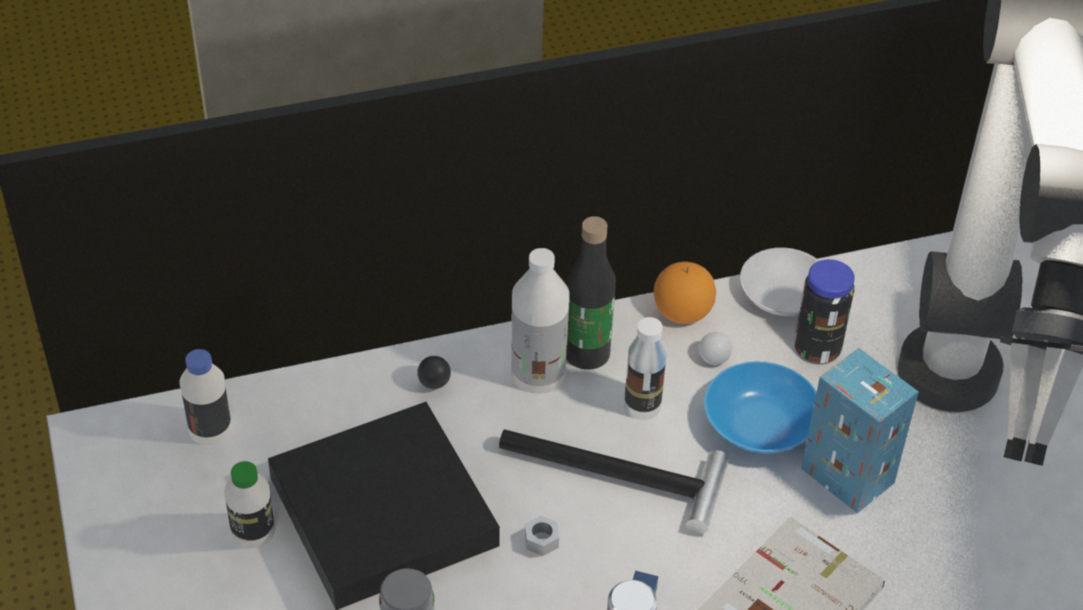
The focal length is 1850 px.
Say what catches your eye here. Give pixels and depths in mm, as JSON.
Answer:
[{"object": "hammer", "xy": [633, 472], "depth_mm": 2243}, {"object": "nut", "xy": [541, 527], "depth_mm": 2201}]

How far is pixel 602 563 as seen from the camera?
85.83 inches

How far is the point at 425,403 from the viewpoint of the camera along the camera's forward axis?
2.287 m

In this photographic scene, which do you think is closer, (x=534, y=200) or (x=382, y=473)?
(x=382, y=473)

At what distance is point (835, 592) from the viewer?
2.143 meters

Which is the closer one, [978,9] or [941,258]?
[941,258]

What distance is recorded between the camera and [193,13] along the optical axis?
10.935 ft

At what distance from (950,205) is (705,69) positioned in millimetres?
614

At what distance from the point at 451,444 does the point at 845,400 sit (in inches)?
18.73

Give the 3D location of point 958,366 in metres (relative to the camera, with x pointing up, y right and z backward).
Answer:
(-0.077, 0.522, -2.321)

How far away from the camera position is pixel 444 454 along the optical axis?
2.233 m

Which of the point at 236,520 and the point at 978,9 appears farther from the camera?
the point at 978,9

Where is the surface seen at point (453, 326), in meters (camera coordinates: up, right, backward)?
(-0.034, -0.140, -2.947)

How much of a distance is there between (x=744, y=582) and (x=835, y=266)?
1.415 ft

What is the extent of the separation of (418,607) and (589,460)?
33.8 cm

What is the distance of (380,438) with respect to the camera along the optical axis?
2.248 meters

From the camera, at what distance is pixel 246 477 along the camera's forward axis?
211.3cm

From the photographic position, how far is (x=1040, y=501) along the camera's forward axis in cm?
225.6
